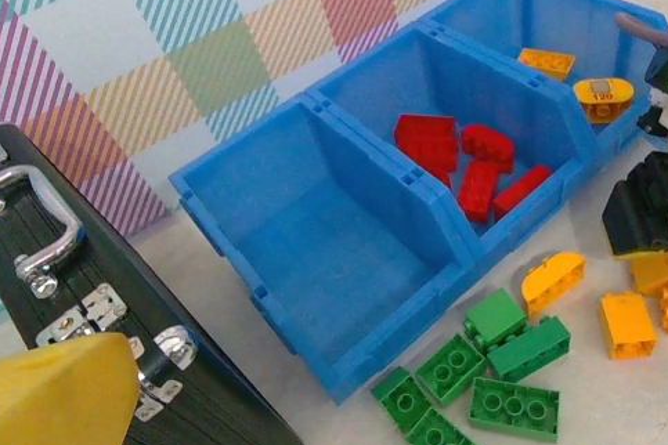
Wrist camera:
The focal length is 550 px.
Prompt: Coming at the square green block located at (497, 317) from the side opposite the gripper: is that from the left or right in the image?
Response: right

Prompt: Scanning the image from left to right, would you reach the green brick located at (524, 411) before or after the gripper?
Response: after

